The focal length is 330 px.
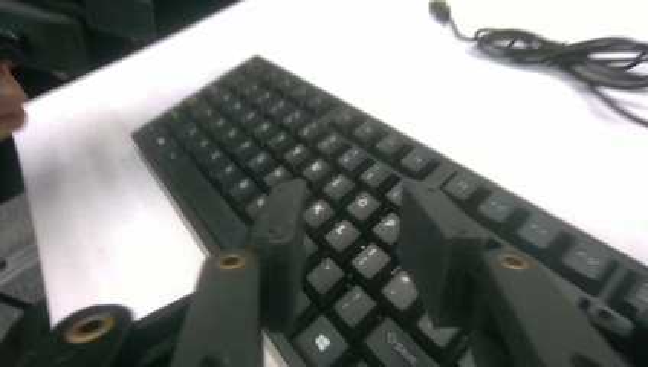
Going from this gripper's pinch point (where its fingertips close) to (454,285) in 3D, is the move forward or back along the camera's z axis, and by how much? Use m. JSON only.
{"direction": "back", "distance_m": 0.040}

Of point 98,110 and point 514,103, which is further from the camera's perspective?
point 98,110

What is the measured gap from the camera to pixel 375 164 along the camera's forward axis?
0.184 m

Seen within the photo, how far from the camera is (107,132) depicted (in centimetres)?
29.7

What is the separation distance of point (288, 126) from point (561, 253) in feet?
0.532

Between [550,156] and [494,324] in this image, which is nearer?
[494,324]

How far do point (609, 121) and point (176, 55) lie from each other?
39.2cm

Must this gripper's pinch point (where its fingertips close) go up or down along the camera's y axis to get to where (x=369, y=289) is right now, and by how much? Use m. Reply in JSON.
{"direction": "down", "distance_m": 0.039}

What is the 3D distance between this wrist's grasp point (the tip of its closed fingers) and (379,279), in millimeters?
50

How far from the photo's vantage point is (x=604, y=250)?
0.132 meters

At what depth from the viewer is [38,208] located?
249 millimetres

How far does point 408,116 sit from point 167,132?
0.588ft

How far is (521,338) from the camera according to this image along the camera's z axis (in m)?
0.050

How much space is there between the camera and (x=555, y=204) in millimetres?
173

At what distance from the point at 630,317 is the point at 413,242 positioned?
96 millimetres

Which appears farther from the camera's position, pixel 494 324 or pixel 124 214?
pixel 124 214

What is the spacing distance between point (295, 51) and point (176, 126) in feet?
0.469

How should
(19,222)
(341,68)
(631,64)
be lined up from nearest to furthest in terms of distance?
1. (631,64)
2. (341,68)
3. (19,222)

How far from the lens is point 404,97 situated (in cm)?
25.2

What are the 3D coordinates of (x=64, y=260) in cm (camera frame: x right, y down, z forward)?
(-16.6, 5.0, 21.2)

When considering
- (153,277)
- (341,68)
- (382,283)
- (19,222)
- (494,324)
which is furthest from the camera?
(19,222)

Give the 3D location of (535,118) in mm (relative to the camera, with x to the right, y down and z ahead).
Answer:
(137, -42, 214)

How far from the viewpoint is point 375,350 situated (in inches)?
5.00

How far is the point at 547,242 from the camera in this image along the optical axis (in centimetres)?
13.8

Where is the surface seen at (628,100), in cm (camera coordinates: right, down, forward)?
(19.3, -5.3, 20.8)

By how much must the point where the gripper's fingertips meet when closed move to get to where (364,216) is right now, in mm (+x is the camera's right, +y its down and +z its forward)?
(11, 10, 52)
